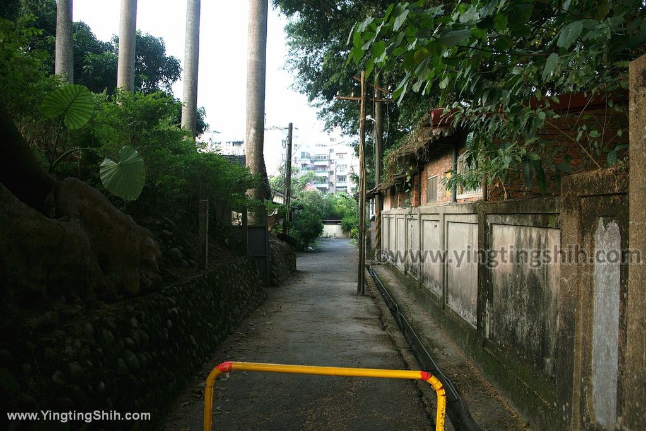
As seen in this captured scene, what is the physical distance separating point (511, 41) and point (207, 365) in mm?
4881

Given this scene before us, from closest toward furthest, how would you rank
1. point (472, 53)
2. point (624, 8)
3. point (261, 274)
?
point (624, 8) < point (472, 53) < point (261, 274)

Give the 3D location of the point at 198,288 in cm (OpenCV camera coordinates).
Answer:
(-171, 99, 614)

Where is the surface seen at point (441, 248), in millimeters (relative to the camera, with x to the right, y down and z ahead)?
(2155, 609, 8164)

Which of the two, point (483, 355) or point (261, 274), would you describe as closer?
point (483, 355)

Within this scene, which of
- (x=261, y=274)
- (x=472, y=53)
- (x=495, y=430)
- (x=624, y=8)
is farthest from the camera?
(x=261, y=274)

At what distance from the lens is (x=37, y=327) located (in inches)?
119

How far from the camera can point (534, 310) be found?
13.8 ft

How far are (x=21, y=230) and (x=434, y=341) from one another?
5.66 meters

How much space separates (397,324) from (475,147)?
448 cm

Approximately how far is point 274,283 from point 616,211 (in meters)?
11.3

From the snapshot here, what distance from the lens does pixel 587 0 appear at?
115 inches

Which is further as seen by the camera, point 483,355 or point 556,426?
point 483,355

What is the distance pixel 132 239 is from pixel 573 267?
411cm

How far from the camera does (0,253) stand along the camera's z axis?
3.08 metres

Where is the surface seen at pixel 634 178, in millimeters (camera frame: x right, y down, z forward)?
(1653, -198, 2379)

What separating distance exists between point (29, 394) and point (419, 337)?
5.58 metres

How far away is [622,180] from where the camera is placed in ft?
8.34

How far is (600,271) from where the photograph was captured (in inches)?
111

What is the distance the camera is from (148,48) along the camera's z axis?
78.3 ft

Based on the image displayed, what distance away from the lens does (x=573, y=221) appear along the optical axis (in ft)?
10.3

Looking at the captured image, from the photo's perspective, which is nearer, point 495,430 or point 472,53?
point 472,53

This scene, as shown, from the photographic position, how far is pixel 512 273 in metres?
4.79
